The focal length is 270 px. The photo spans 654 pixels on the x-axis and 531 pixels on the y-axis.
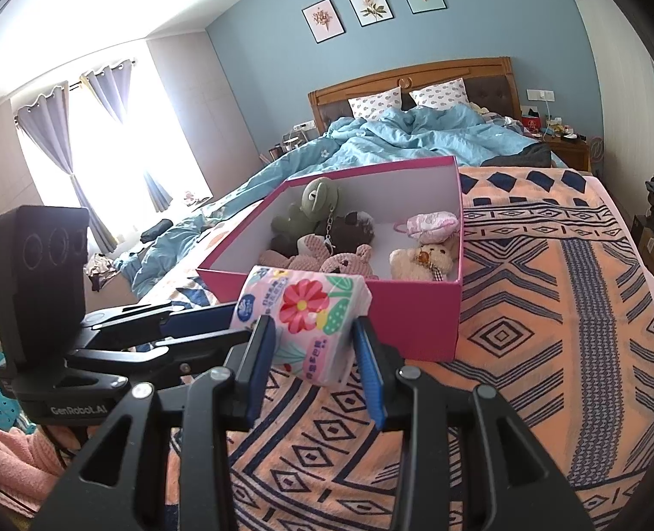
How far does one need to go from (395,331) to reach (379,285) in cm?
5.6

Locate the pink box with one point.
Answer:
(417,323)

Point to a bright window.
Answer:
[98,160]

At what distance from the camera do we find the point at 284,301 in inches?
5.17

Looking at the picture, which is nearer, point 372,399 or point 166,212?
point 372,399

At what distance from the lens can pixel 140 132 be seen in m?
1.83

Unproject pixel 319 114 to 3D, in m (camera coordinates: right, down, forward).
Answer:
(-0.056, -1.376, 2.141)

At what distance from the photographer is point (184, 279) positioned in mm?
527

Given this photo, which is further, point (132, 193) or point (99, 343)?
point (132, 193)

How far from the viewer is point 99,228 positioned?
5.489 feet

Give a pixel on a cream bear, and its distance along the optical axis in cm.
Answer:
[422, 259], 27.8 cm

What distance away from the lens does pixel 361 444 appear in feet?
0.61

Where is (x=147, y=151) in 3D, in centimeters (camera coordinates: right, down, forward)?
(-172.2, -110.2, 194.0)

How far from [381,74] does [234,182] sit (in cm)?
184.3

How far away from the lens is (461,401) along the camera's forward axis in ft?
0.22

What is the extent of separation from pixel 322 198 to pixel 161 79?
266.5 centimetres

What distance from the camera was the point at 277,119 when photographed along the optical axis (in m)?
2.46

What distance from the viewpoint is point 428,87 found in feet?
4.88

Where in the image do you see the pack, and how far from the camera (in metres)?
[305, 315], 0.123 metres

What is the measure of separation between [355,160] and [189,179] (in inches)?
78.37

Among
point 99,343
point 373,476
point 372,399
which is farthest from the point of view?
point 373,476
